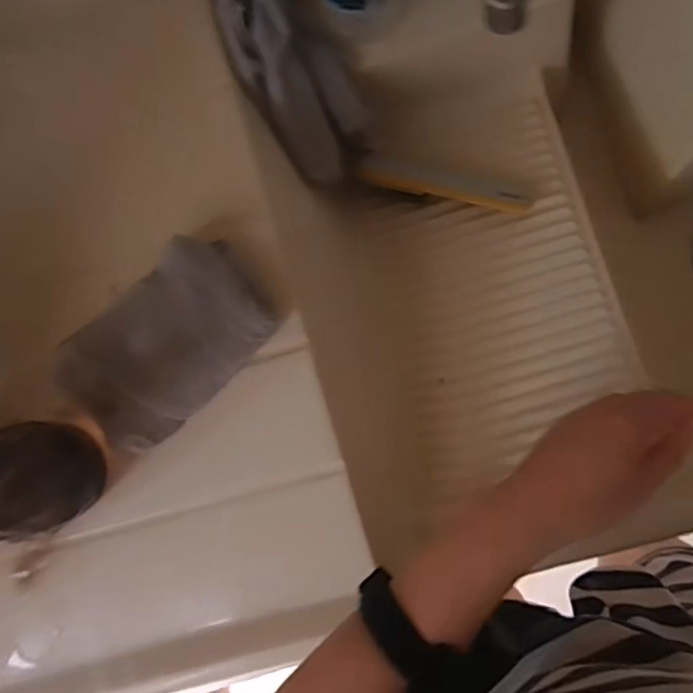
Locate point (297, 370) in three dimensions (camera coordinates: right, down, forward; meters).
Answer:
(-0.036, 0.019, 0.465)

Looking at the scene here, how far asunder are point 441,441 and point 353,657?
0.695 ft

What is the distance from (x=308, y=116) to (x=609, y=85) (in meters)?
0.34

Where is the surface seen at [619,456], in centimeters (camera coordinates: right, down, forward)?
(15.8, 6.4, 33.6)

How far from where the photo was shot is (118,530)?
513 millimetres

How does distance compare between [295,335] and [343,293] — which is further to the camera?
[343,293]

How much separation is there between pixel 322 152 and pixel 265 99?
0.208 feet

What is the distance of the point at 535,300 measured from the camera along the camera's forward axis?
1.743 ft

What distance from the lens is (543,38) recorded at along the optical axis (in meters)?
0.54

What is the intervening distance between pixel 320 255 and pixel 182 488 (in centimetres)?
22.2

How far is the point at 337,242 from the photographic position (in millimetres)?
544

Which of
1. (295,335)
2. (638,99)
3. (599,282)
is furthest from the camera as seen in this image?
(638,99)

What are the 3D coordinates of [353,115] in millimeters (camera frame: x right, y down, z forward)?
(7, -203, 537)

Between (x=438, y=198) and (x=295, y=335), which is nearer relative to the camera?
(x=295, y=335)

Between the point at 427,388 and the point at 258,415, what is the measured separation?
14.9 centimetres

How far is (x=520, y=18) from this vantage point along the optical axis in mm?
310

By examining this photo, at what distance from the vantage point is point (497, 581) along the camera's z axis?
1.068 feet

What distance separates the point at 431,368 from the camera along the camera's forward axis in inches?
21.03

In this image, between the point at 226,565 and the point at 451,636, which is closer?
the point at 451,636

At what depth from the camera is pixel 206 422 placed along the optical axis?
48.2cm

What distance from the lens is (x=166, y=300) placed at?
1.532 ft

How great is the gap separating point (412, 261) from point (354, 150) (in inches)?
4.39

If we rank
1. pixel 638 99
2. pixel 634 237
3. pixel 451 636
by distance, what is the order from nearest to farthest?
pixel 451 636
pixel 638 99
pixel 634 237
